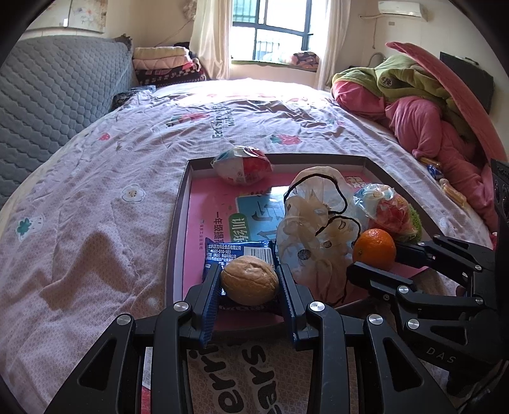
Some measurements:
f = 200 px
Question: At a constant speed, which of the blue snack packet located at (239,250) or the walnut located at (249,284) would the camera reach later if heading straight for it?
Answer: The blue snack packet

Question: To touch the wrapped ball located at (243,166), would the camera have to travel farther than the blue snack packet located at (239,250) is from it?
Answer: Yes

